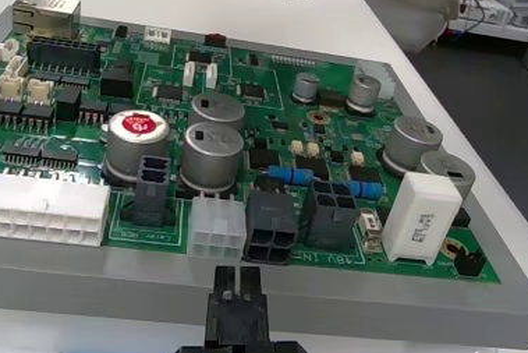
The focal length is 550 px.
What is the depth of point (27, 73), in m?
0.207
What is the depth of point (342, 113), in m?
0.228
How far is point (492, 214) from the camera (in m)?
0.468
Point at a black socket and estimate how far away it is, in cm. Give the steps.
Position in the image: (270, 222)
Edges: (270, 263), (272, 192)
Apparent size = sqrt((272 - 270)**2 + (263 - 192)**2) = 71 px
True size ~ 1.9 cm
Distance = focal length * true size / apparent size = 550 * 1.9 / 71 = 14.7 cm
